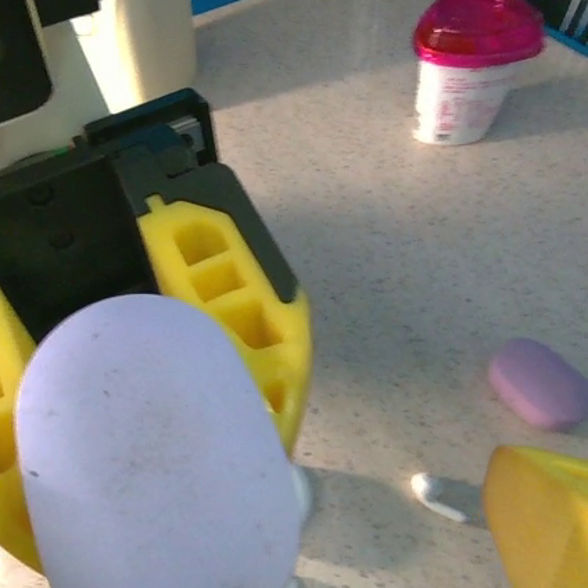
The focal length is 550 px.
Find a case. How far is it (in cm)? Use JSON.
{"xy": [158, 456], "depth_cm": 8.4}
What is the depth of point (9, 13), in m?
0.09
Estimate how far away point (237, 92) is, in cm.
58.0
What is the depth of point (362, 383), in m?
0.36
